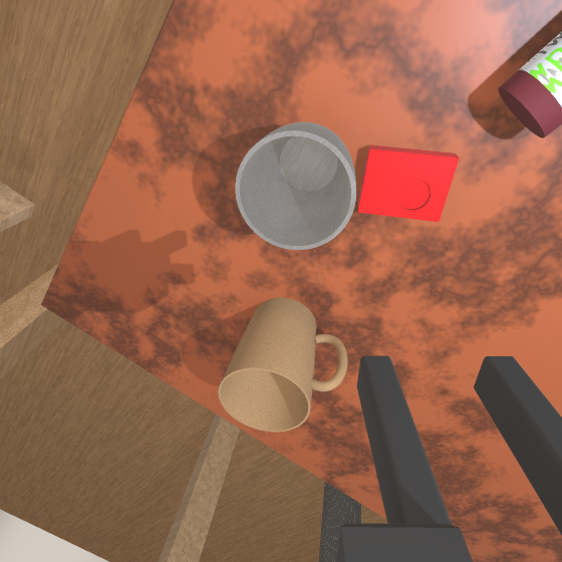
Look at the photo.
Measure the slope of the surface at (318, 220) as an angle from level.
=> About 85°
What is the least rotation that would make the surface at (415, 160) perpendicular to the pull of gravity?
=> About 1°
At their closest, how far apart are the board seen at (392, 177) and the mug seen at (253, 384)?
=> About 13.3 cm
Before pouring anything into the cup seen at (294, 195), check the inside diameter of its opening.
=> About 8.1 cm
